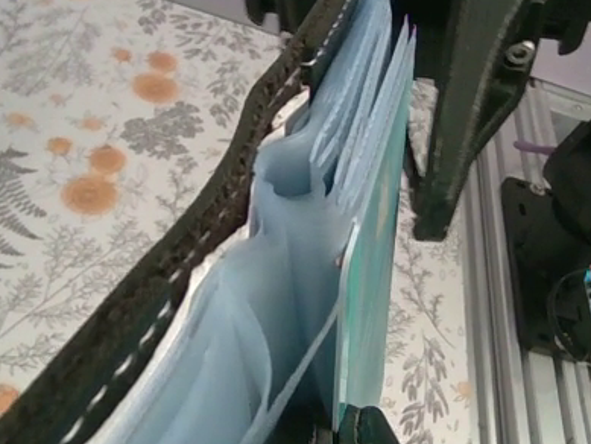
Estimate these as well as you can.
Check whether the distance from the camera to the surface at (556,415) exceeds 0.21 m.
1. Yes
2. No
1.
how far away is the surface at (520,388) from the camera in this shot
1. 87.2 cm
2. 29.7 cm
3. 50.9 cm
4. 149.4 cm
3.
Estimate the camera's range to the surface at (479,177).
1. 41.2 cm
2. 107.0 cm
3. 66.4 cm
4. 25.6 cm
3.
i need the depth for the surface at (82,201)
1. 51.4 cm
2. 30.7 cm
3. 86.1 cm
1.
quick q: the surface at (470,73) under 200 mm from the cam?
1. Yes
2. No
1.
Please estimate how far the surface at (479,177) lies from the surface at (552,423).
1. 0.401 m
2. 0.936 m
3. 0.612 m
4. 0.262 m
4.
